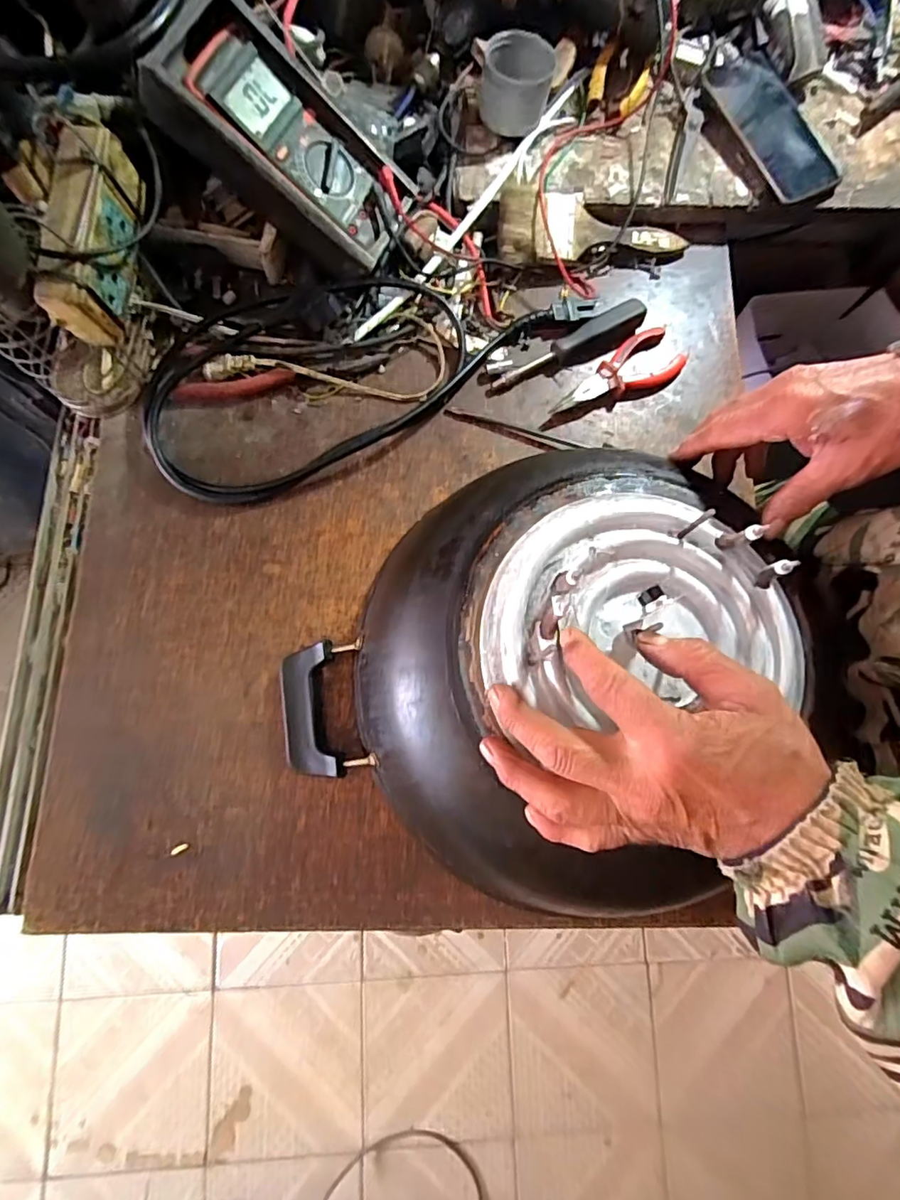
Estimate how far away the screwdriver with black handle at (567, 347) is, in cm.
52.3
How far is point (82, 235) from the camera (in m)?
0.368
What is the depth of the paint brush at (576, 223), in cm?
53.7
